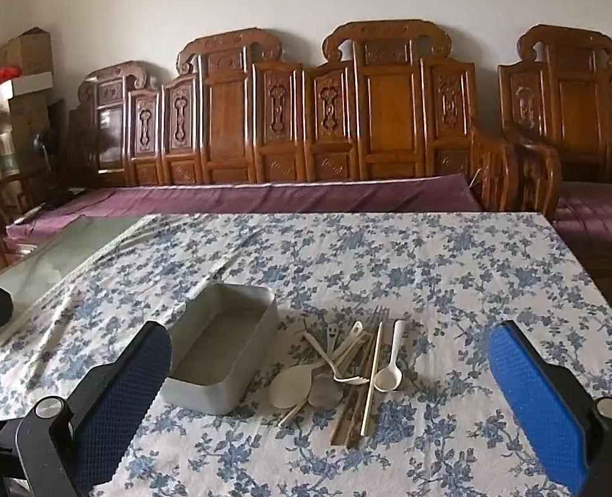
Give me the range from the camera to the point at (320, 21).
1.43 metres
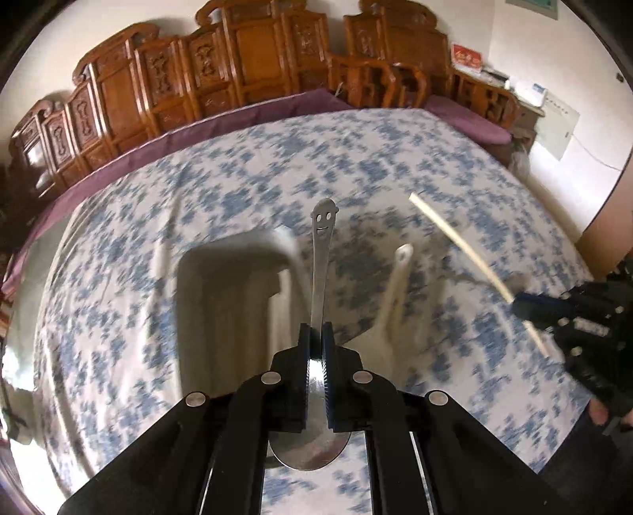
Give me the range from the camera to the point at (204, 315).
0.24 metres
